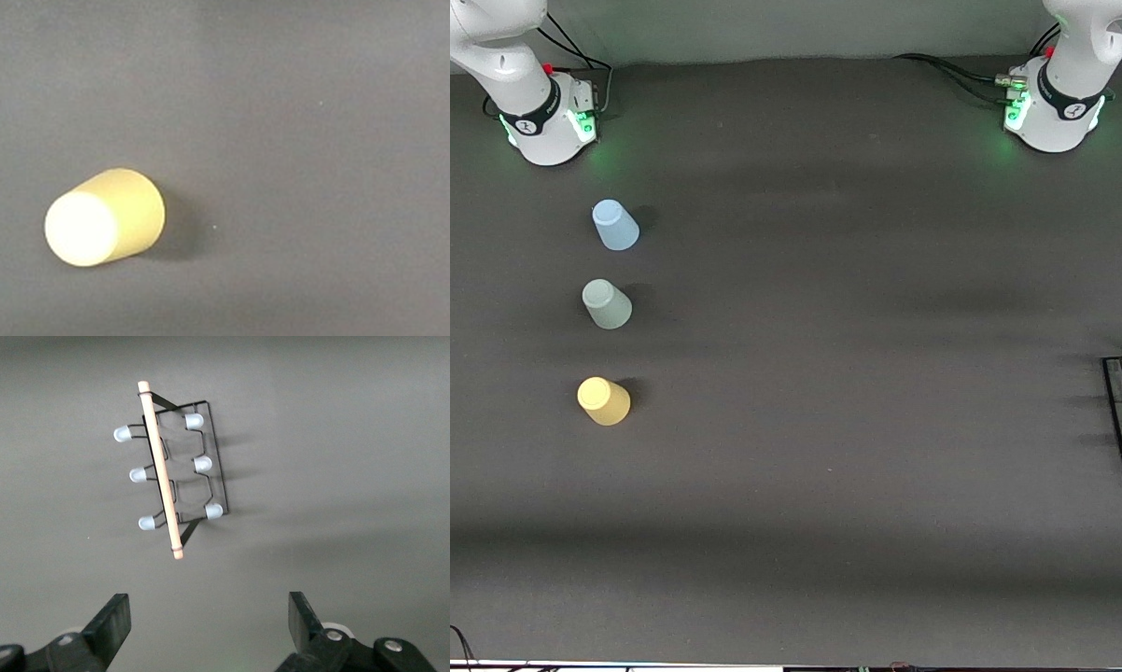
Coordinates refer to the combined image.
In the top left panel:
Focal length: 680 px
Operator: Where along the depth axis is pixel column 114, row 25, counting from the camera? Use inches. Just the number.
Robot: 23.3
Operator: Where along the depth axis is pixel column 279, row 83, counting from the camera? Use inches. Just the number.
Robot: 22.2
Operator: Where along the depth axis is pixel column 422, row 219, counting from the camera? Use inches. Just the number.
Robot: 21.7
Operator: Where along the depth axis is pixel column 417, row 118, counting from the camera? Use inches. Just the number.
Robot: 21.4
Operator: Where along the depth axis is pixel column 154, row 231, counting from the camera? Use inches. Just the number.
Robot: 23.3
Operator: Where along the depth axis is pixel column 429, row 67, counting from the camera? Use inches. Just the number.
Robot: 21.1
